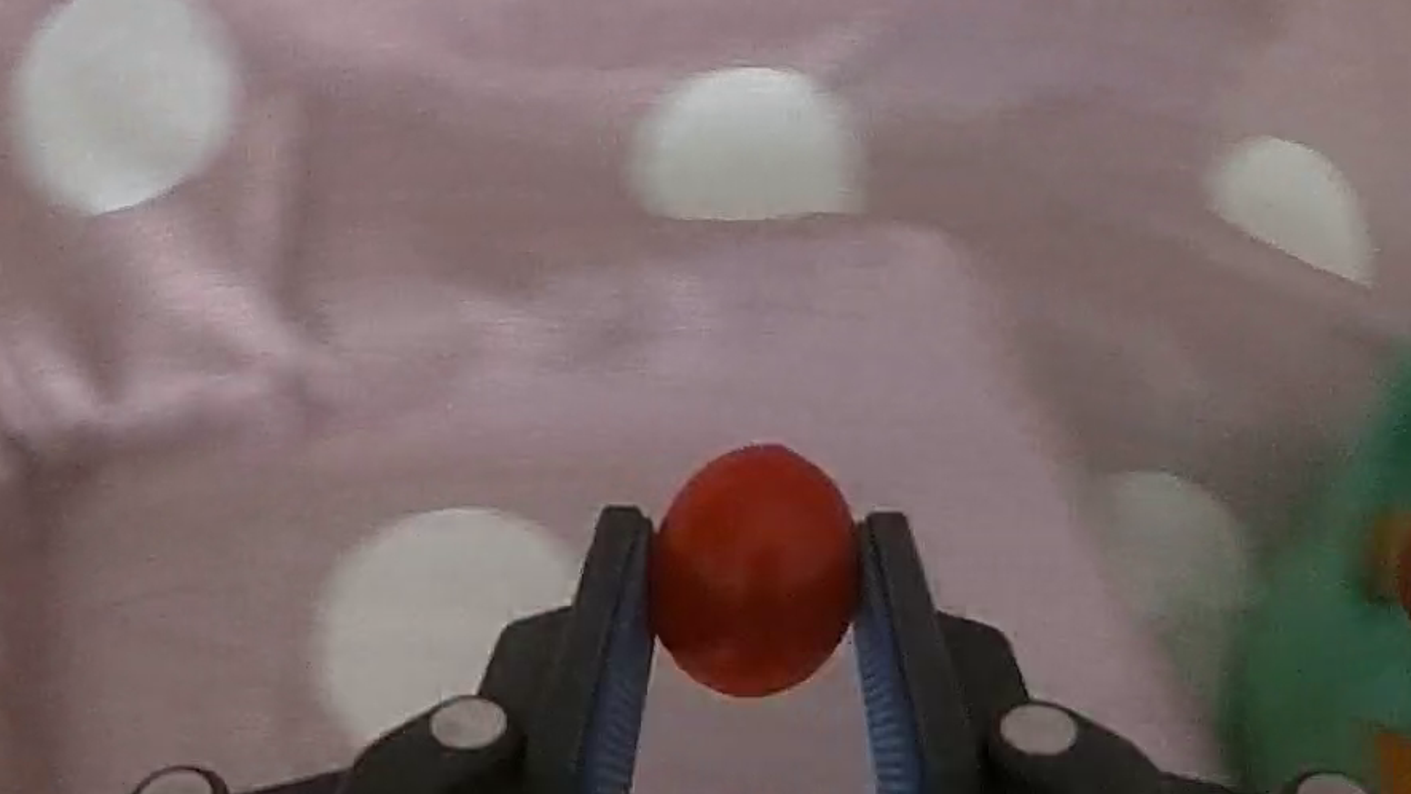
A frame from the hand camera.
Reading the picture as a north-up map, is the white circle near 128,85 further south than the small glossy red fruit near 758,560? No
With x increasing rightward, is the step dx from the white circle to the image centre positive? Yes
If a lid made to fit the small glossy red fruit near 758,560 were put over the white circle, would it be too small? Yes
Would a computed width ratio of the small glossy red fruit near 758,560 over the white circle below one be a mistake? No
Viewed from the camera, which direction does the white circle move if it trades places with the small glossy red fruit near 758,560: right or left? Right
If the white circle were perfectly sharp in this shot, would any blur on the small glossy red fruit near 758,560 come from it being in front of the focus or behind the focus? In front of the focus
